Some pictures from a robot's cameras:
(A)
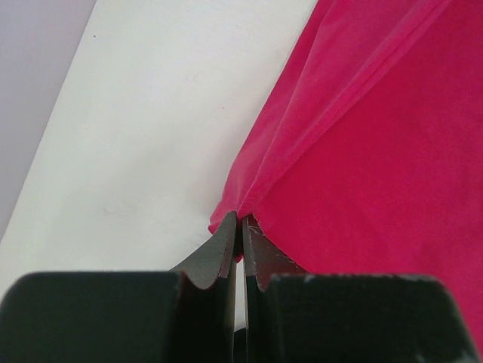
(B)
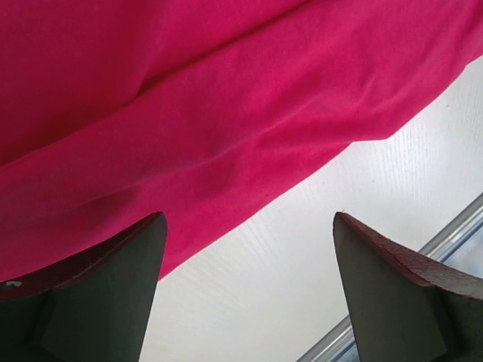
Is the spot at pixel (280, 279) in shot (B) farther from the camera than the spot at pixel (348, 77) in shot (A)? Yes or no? yes
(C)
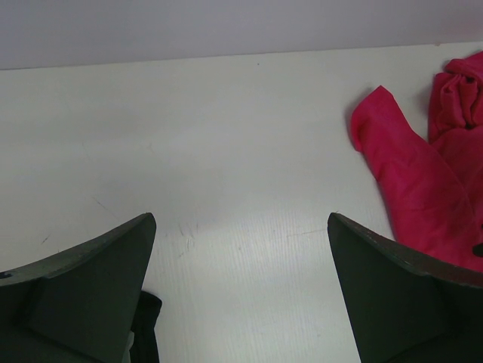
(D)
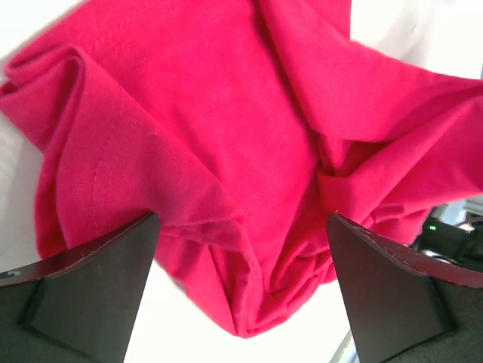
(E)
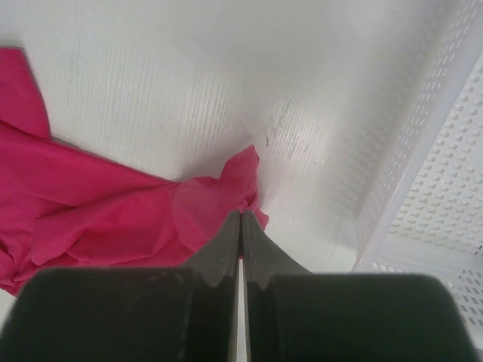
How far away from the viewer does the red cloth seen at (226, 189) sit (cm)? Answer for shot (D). about 17.0 centimetres
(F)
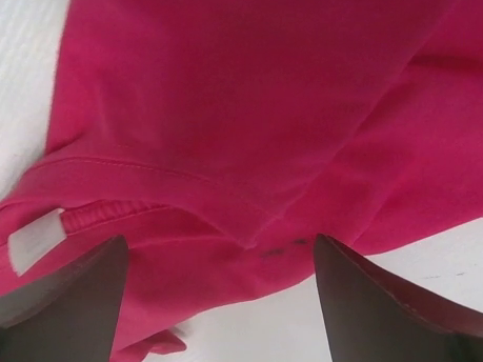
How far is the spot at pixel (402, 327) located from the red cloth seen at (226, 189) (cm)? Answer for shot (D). about 11.1 centimetres
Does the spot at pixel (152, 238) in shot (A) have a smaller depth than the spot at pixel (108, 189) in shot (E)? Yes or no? yes
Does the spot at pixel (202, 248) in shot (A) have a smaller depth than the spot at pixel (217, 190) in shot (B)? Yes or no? yes
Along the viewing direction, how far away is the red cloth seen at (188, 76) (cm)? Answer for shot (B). about 13.6 centimetres
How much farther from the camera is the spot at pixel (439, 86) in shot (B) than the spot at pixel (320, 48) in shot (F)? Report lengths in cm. 7.8 centimetres
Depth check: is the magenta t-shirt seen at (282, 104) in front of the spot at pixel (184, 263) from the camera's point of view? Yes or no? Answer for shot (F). yes
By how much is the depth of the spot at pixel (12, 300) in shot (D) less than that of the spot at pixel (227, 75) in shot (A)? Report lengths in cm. 21.6 centimetres
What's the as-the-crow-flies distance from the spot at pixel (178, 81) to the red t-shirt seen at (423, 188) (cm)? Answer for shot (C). about 36.7 centimetres
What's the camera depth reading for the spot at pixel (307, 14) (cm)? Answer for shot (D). about 16.6 centimetres
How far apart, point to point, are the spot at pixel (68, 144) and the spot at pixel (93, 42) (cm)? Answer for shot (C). about 12.3 centimetres
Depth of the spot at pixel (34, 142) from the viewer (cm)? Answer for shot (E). about 32.5 centimetres
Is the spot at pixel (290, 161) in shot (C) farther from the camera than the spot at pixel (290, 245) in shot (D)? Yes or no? yes
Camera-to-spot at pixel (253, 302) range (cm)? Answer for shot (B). about 28.0 centimetres
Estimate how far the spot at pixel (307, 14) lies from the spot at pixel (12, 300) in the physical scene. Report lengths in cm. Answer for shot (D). about 18.0 centimetres
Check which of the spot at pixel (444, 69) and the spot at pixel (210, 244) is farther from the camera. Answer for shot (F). the spot at pixel (210, 244)
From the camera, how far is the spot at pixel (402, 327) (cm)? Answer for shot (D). about 7.9 centimetres
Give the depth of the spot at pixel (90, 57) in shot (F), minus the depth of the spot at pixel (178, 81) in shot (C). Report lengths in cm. -23.3 centimetres
